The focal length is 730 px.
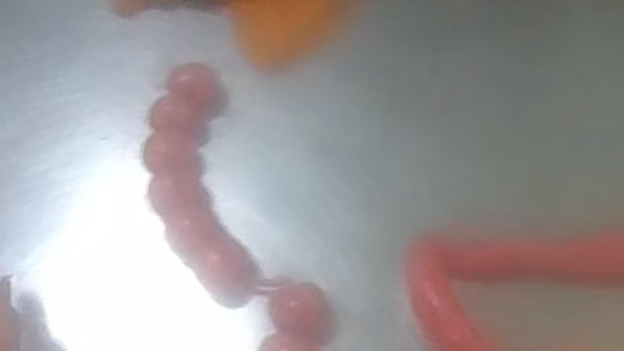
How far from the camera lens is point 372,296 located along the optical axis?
0.50m

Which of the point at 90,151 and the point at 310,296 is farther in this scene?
the point at 90,151

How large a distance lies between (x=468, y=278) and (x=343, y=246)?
9.2 cm

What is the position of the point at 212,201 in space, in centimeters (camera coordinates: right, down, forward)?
(-6.8, 1.8, 50.9)

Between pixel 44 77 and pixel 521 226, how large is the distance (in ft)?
1.25

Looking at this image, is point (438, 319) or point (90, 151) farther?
point (90, 151)

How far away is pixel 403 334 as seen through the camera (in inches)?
19.06

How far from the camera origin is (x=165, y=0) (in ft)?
1.96

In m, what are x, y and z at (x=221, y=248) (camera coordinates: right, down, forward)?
(-0.060, 0.048, 0.491)

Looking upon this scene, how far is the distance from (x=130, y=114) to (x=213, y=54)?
0.08 meters

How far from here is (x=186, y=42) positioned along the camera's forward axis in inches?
23.82

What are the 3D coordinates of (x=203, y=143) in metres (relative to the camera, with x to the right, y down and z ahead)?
(-0.079, -0.024, 0.537)

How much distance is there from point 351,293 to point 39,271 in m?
0.22

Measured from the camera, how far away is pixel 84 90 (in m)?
0.58

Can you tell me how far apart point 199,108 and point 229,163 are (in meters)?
0.05

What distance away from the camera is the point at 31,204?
537 millimetres

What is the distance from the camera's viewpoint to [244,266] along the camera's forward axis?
490mm

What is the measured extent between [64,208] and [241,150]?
133mm

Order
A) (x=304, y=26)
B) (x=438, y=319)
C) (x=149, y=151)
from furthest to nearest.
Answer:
(x=304, y=26)
(x=149, y=151)
(x=438, y=319)

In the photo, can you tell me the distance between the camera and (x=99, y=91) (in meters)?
0.58

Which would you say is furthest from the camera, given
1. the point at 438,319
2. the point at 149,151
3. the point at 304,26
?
the point at 304,26

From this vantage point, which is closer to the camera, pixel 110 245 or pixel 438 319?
pixel 438 319

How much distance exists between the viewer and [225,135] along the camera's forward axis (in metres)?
0.55
